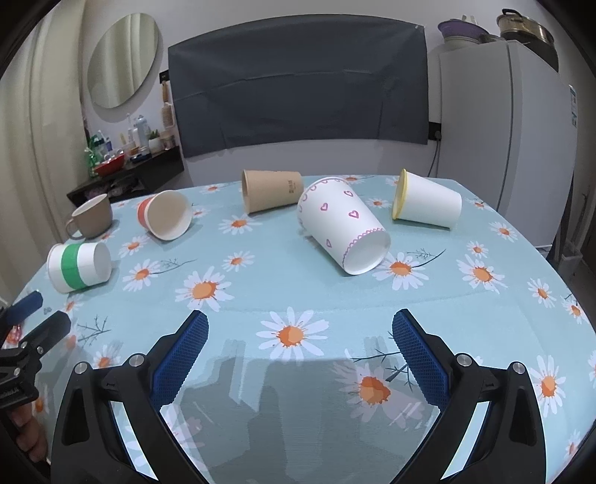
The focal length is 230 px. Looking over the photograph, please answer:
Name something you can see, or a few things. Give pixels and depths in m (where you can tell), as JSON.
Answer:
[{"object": "orange cup", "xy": [166, 220], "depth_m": 0.296}, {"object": "tan mug", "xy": [91, 220]}, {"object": "yellow-rimmed cup", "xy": [427, 205], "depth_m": 0.257}, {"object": "green-banded cup", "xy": [79, 267]}, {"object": "brown cup", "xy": [270, 190], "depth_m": 0.320}, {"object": "fridge", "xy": [503, 112]}]

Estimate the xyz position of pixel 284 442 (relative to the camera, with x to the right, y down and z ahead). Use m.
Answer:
(-0.008, 0.116, 0.099)

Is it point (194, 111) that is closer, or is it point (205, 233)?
point (205, 233)

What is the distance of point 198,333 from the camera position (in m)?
0.098

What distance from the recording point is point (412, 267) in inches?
8.66

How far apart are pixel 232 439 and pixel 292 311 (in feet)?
0.378

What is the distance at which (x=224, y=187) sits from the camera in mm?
472

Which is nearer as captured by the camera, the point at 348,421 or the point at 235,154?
the point at 348,421

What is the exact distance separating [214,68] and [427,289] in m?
1.084

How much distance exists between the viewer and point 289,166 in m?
0.978

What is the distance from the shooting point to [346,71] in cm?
70.9

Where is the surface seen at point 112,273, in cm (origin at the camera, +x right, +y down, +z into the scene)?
(-25.9, 3.5, 24.4)

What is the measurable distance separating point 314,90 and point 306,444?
3.322 feet

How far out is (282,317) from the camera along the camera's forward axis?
18.3 centimetres

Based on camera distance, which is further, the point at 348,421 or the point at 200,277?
the point at 200,277

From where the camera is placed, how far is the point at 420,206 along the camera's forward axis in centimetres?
26.0

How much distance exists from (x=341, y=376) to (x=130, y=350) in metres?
0.181

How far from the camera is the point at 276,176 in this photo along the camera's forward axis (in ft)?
1.067
